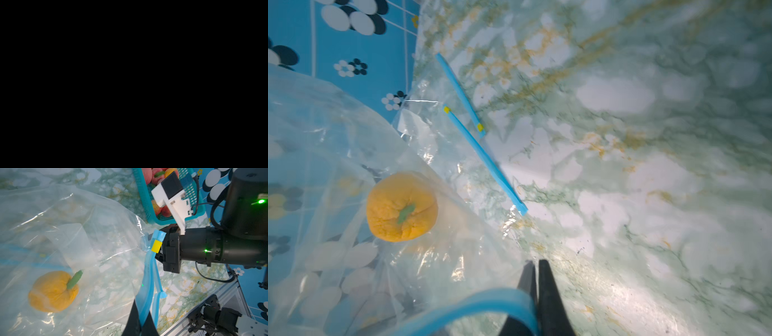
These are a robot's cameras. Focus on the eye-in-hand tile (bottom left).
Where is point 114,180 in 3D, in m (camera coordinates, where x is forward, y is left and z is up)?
(0.403, 0.104, 0.269)

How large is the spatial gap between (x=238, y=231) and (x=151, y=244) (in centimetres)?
10.8

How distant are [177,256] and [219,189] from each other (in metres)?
0.622

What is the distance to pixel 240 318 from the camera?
1.057 ft

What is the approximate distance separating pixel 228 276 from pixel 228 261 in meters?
0.603

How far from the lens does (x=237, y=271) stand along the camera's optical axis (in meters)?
0.561

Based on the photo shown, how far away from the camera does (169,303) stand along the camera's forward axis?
15.77 inches

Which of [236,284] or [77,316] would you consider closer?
[77,316]

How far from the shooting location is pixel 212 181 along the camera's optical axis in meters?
0.534

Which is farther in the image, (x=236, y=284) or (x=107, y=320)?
(x=236, y=284)

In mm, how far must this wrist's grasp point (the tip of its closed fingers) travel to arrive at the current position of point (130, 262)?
278

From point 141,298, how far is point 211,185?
726mm

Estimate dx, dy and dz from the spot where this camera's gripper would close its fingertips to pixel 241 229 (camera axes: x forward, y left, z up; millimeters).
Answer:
(14, -120, 69)

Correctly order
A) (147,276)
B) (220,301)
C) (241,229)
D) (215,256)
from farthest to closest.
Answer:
(220,301) > (215,256) > (241,229) > (147,276)

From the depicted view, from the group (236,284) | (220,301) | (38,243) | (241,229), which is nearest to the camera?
(241,229)

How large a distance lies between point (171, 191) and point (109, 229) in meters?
0.268

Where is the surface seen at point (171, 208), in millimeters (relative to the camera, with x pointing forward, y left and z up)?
(151, -52, 58)

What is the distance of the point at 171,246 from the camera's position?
14.5 cm

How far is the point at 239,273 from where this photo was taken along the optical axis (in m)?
0.555

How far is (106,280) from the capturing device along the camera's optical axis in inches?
13.09

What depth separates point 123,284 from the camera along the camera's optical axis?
0.350 metres

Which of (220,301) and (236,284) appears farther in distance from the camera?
(236,284)

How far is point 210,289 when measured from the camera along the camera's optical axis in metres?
0.490

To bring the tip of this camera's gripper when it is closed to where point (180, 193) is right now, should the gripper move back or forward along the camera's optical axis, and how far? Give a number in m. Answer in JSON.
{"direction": "forward", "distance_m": 0.049}

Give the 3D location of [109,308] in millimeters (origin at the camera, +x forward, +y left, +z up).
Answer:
(322, 99, -199)

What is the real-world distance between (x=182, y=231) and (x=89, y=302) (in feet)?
1.102

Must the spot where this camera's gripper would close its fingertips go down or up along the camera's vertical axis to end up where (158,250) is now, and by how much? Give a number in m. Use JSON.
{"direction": "up", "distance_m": 0.047}
